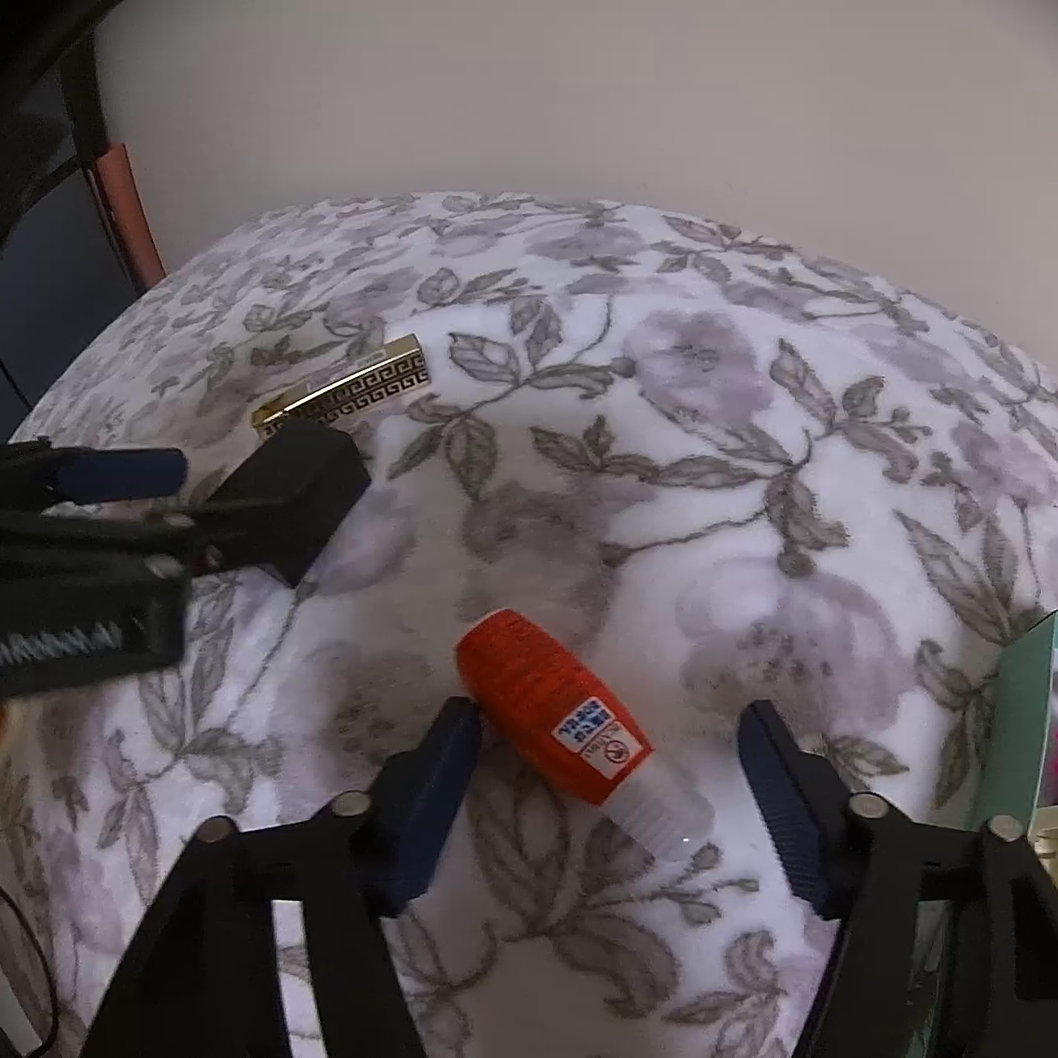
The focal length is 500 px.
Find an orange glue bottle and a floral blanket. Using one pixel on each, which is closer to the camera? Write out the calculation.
Orange glue bottle: pixel (544, 699), depth ≈ 11.2 cm
Floral blanket: pixel (724, 456), depth ≈ 17.5 cm
Depths: 11.2 < 17.5
Answer: orange glue bottle
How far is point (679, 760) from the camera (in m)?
0.124
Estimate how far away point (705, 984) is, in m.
0.092
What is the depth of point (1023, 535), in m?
0.158
